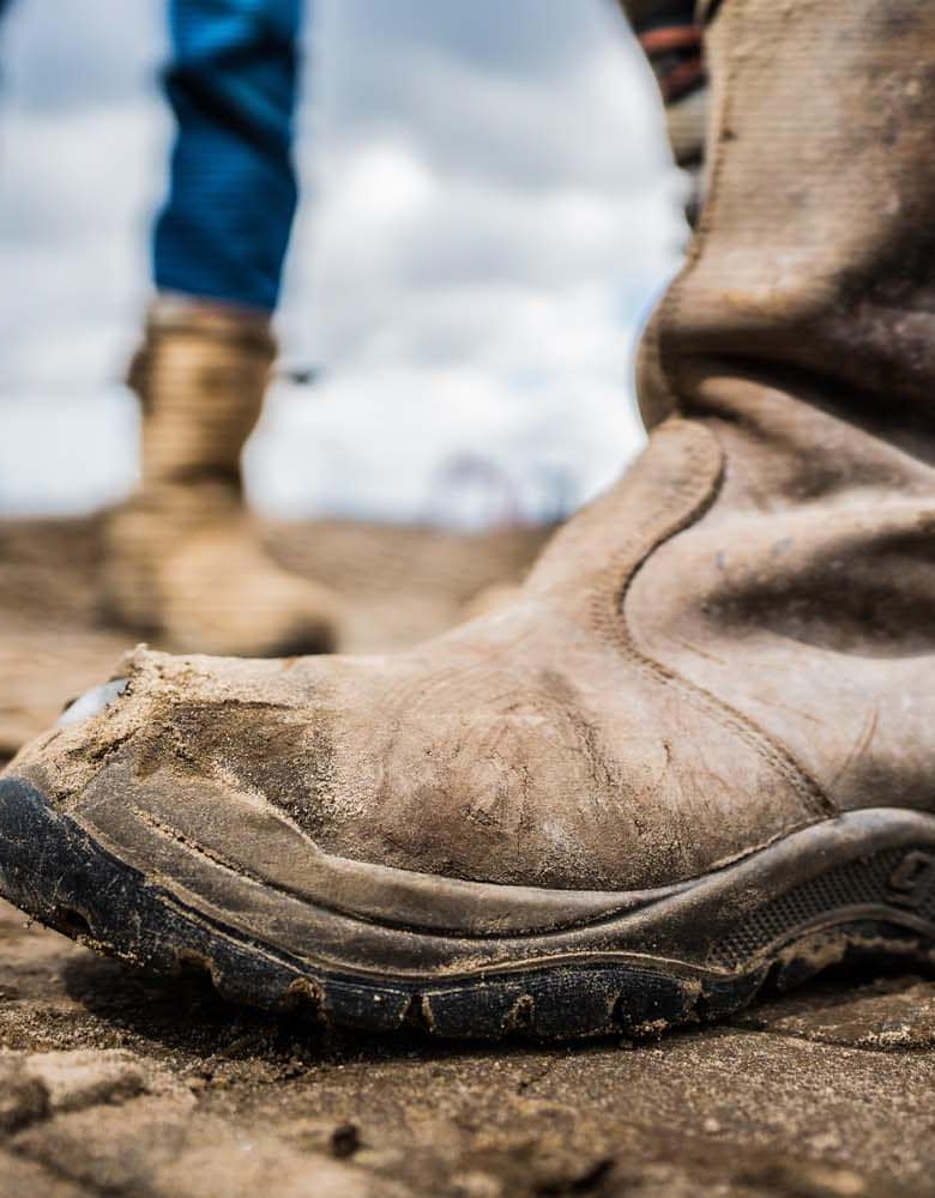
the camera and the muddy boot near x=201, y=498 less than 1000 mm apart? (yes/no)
no
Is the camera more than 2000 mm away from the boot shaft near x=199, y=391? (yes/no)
no
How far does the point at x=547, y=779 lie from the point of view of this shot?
887 mm
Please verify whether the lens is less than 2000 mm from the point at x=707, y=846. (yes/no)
yes
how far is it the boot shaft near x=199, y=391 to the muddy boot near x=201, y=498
84 mm
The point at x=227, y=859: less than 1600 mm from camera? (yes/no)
yes
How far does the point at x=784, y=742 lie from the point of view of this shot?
916 mm
